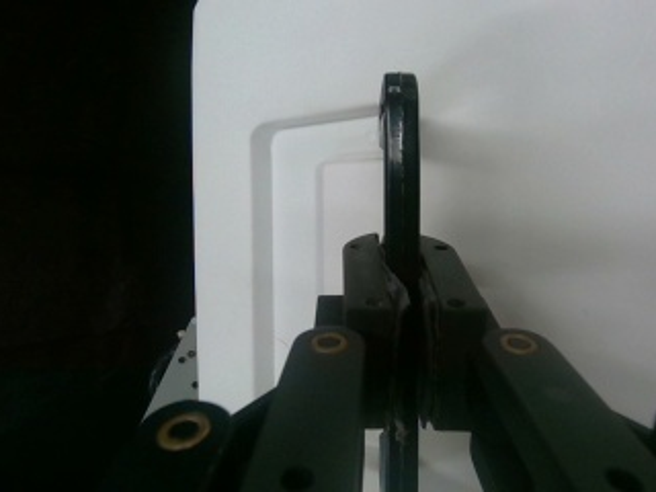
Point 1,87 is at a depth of 864 mm.
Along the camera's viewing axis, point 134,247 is 1058 mm out.
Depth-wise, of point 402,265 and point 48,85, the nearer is point 402,265.
